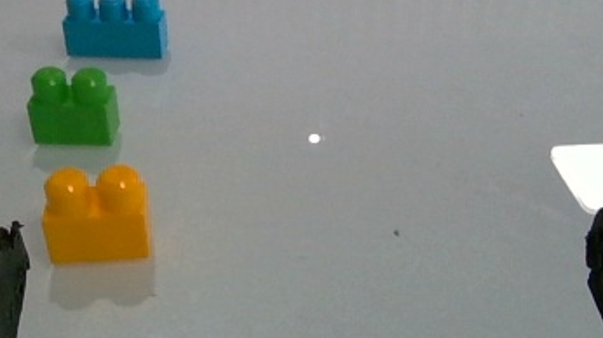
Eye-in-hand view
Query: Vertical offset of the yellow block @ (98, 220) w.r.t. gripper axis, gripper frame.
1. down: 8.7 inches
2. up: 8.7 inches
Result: 1
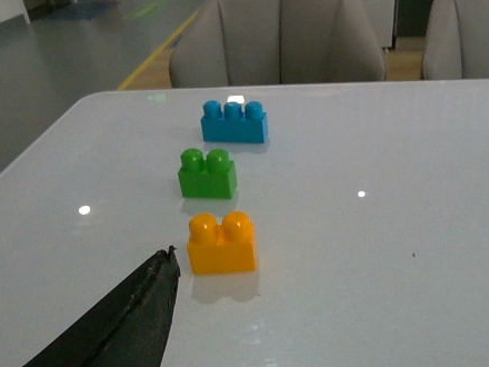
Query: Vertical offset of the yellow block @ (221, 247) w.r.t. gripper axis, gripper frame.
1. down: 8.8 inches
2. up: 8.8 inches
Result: 1
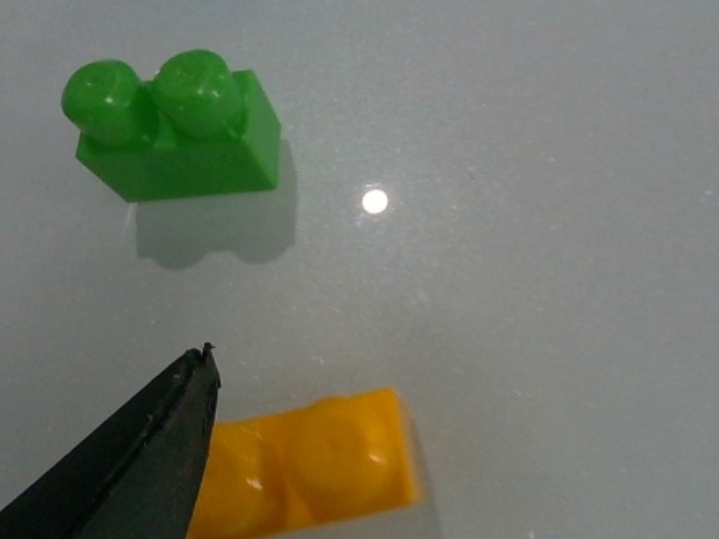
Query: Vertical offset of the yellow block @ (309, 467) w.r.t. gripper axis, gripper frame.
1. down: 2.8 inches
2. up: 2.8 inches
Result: 1
